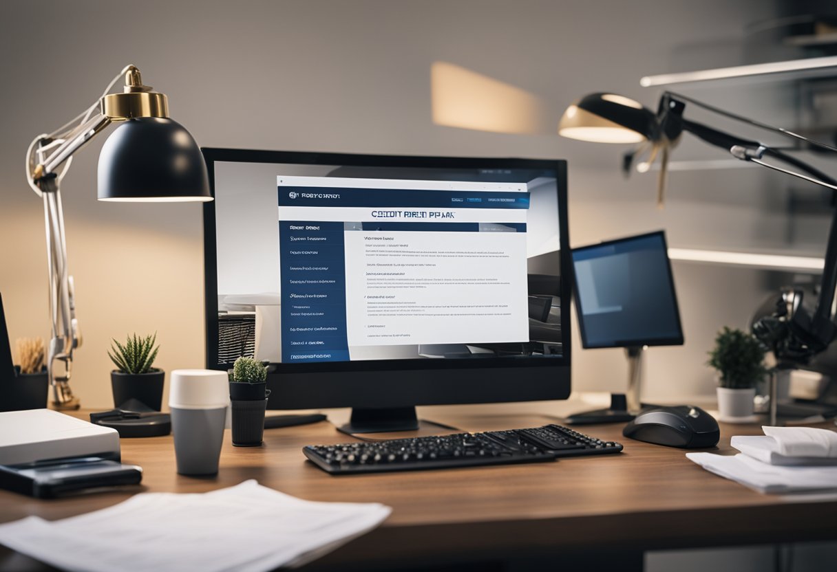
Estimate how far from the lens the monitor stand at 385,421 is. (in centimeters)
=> 196 cm.
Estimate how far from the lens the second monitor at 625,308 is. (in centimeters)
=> 218 cm.
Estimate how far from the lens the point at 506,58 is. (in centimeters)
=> 232 cm.
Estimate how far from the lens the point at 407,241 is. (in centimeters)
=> 193 cm.
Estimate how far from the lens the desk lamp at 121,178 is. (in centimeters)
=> 167 cm.
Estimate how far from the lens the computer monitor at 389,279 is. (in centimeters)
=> 192 cm.
